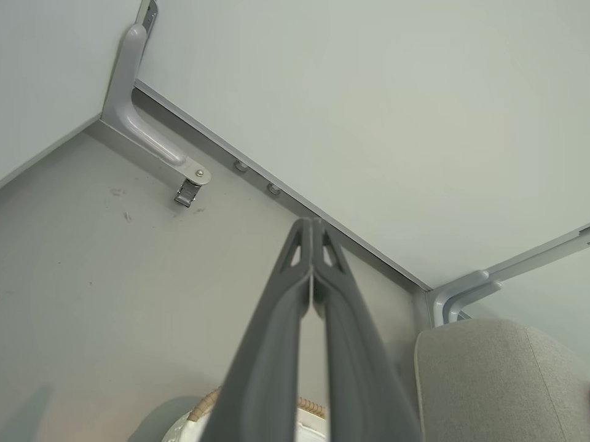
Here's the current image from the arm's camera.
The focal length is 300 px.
For this image, determine the depth of the point at column 449, row 345. Answer in m. -> 0.576 m
What's the front-to-back distance from the point at column 174, row 50 to the point at column 419, row 282, relative to the camera (m)? -> 0.335 m
What distance is there between the point at column 337, row 115 and the point at column 419, row 282 (m)? -> 0.565 m
Find the distance between the point at column 337, row 115 and the camera. Answer in m. -> 0.566 m
depth from camera for the point at column 440, row 186
Answer in m. -> 0.632 m
quick q: the point at column 479, row 417 under 1 m from the cam? -> yes
How far is the point at column 515, row 159 from where the picture was taken (m)? -> 0.560 m
